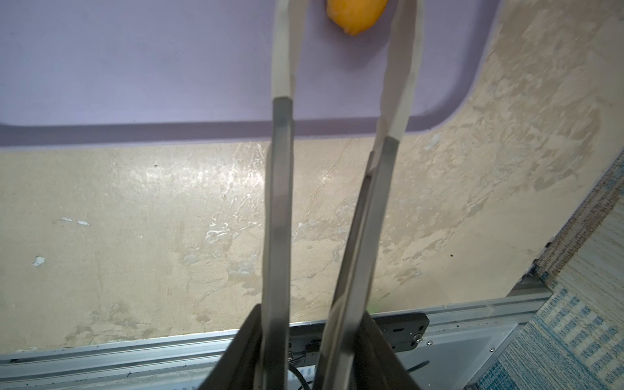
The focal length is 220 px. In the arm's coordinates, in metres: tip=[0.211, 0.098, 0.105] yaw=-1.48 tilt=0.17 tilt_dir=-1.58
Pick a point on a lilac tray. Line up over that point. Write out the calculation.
Lilac tray: at (137, 71)
Where the gripper would land: (290, 200)
Offset right in the picture ≈ -0.084 m
Offset up in the picture ≈ 0.088 m
Picture right, in the arm's axes = (cos(yaw), sin(yaw)) = (cos(-1.48), sin(-1.48)) = (0.091, -0.996)
Picture up, in the arm's axes = (-sin(yaw), cos(yaw)) = (0.996, 0.091)
Move = offset right · picture right + offset up · picture up = -0.084 · (0.091, -0.996) + 0.088 · (0.996, 0.091) = (0.080, 0.092) m
Goal = tip + move = (0.211, 0.098) + (0.080, 0.092) = (0.291, 0.190) m
Length of the move = √(0.080² + 0.092²) = 0.122 m
Lined up to begin with (within 0.02 m)? 0.122 ≥ 0.02, so no
